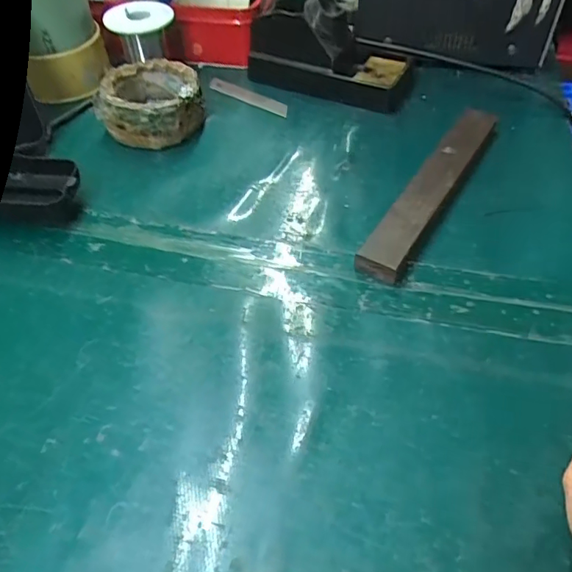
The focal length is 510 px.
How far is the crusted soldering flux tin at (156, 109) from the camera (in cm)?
46.2
